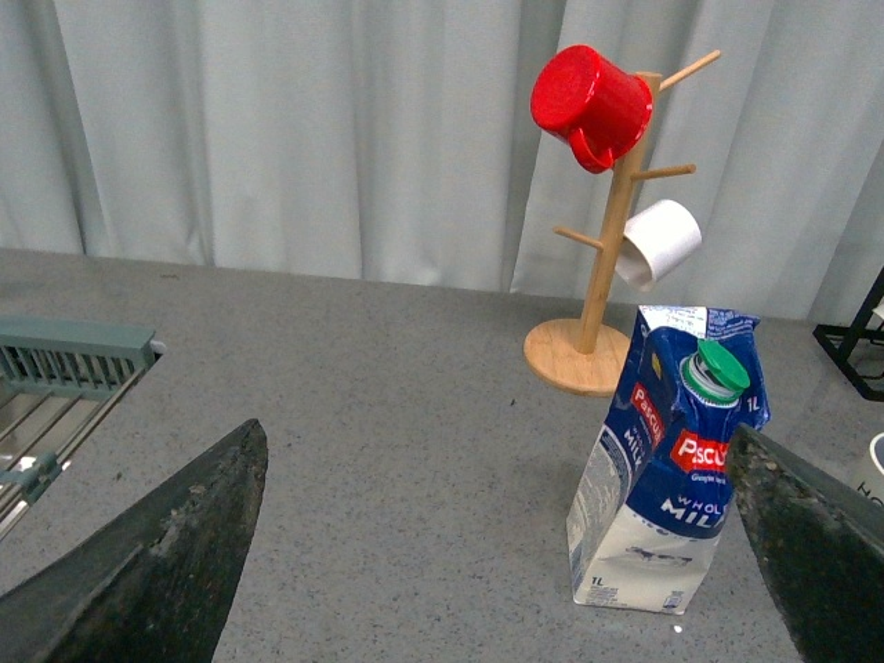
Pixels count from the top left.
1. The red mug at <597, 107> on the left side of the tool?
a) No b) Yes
a)
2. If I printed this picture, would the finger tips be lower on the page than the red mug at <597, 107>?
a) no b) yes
b)
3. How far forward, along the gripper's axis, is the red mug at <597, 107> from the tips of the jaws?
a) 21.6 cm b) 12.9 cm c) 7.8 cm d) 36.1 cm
d)
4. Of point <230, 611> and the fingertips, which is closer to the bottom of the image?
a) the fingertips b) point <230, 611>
b)
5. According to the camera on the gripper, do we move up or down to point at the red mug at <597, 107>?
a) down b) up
b)
